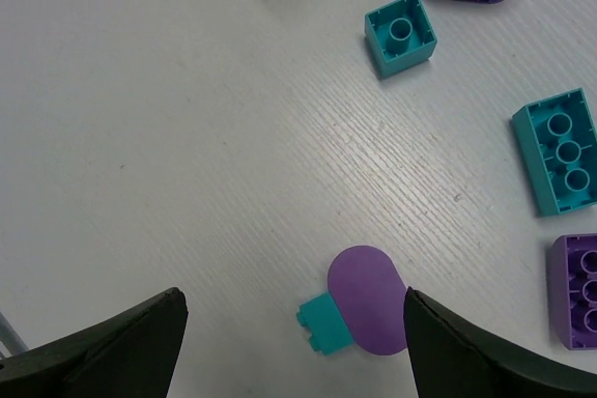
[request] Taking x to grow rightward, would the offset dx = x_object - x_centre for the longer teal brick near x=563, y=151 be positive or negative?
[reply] positive
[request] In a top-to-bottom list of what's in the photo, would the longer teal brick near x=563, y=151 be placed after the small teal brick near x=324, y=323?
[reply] no
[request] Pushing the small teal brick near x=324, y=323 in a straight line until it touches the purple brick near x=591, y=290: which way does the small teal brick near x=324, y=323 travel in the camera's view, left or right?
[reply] right
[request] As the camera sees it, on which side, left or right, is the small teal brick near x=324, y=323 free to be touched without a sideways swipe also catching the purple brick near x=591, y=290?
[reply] left
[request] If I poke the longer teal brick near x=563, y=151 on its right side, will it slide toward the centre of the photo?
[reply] yes
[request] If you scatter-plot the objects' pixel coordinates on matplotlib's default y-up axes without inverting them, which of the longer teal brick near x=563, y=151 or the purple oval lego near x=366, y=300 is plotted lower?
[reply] the longer teal brick
